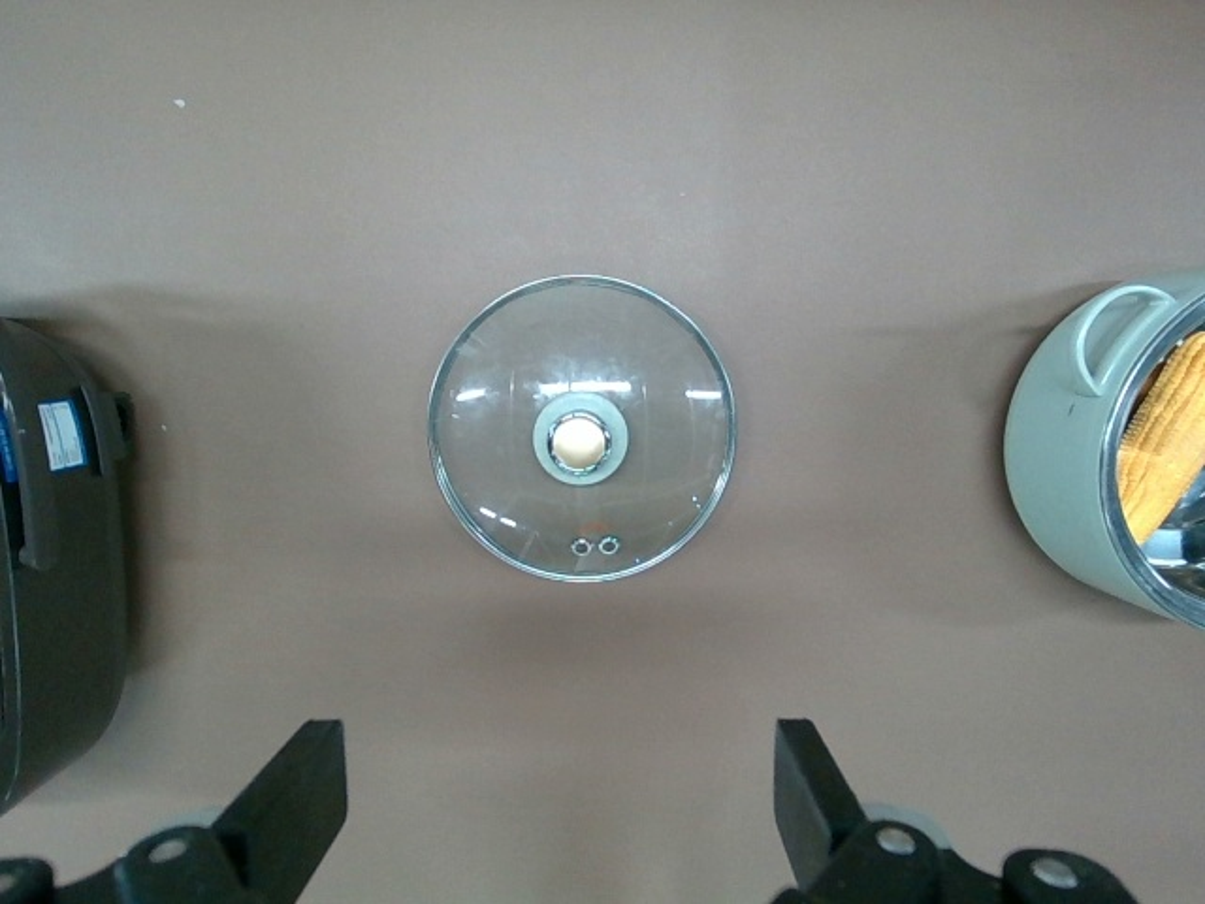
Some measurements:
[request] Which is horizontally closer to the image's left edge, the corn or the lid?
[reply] the lid
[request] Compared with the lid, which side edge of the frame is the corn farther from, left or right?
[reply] left
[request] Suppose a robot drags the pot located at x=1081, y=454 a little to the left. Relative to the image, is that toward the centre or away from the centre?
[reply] toward the centre
